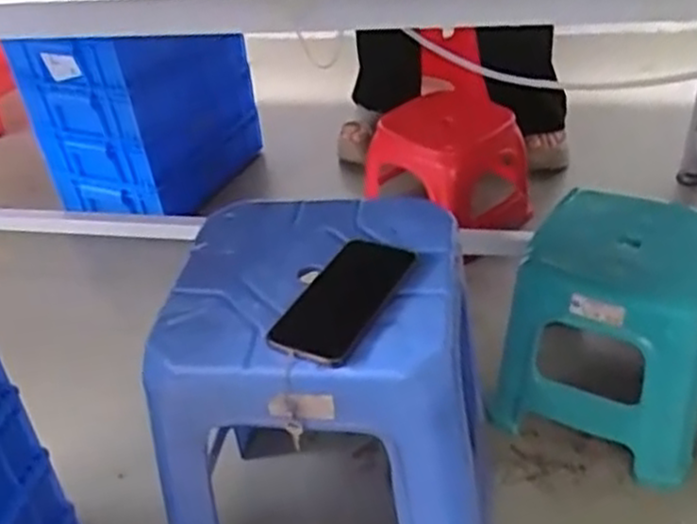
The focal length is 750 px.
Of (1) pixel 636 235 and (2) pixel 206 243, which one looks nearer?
(2) pixel 206 243

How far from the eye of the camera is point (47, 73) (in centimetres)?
152.0

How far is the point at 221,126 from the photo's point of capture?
166.7cm

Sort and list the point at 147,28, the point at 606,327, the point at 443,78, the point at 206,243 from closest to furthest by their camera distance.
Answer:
the point at 147,28
the point at 206,243
the point at 606,327
the point at 443,78

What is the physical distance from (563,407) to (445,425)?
41.5 cm

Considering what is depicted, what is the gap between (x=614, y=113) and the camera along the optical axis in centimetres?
171.7

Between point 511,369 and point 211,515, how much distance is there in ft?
1.568

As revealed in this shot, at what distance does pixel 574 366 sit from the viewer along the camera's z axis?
4.085ft

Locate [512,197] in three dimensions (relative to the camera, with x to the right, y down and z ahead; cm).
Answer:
(30.9, -11.9, 143.2)

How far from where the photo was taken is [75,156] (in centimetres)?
159.2

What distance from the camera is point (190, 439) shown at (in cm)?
66.8

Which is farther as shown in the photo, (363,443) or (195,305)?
(363,443)

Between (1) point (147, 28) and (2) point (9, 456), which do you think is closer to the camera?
(1) point (147, 28)

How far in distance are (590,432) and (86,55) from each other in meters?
1.149

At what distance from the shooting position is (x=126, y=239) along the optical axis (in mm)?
1432

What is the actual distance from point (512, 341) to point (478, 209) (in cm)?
46.1

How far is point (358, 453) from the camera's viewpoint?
1.074 meters

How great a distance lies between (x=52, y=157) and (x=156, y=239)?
40.2 centimetres

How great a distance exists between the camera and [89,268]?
1.508m

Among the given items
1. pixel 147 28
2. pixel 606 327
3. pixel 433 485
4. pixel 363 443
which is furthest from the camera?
pixel 363 443

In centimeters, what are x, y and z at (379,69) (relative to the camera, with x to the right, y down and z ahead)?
(6.8, -42.1, 168.3)

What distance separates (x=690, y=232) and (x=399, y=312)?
503 millimetres

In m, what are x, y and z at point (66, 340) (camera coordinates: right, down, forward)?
(-0.622, 0.174, 1.651)
